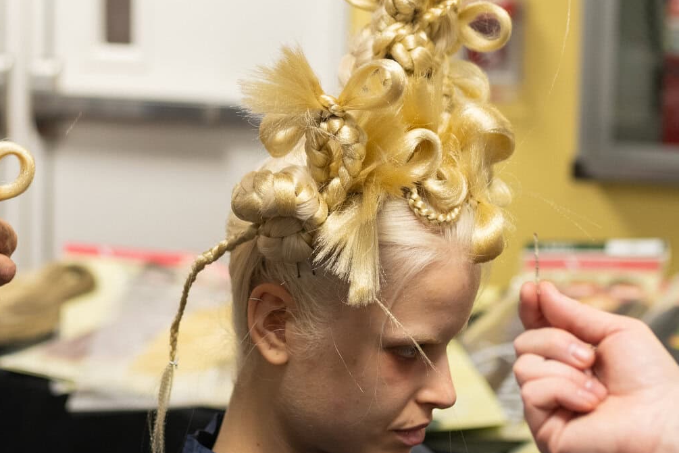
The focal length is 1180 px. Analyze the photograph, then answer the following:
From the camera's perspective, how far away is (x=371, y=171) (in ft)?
4.39

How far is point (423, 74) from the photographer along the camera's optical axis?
134 cm

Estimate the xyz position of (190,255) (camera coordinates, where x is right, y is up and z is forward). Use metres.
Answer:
(-0.39, -0.07, 3.11)

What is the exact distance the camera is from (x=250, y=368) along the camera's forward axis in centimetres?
148

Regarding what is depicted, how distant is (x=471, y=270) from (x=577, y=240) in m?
2.40

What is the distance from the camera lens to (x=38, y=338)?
2354 mm

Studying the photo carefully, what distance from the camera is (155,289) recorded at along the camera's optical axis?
259 cm

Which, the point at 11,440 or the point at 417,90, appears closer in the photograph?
the point at 417,90

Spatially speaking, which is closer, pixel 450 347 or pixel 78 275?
pixel 450 347

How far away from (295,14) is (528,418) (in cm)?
311

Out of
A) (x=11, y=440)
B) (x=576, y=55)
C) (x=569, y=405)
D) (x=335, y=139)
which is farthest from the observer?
(x=576, y=55)

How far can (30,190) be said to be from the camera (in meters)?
4.29

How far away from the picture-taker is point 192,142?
4.07 metres

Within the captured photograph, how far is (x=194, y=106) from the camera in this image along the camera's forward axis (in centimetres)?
399

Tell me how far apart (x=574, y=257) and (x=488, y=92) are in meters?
1.38

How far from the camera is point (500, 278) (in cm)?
326

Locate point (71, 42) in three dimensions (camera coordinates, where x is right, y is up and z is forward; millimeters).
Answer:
(-937, 648, 4193)

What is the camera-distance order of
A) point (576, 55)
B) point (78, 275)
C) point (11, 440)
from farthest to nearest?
point (576, 55)
point (78, 275)
point (11, 440)

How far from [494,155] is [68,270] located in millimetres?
1443

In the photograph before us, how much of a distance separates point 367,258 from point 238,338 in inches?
10.4

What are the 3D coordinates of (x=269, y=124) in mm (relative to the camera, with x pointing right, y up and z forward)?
(-77, 113, 1312)

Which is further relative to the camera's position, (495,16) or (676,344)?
(676,344)

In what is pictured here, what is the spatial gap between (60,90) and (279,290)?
117 inches
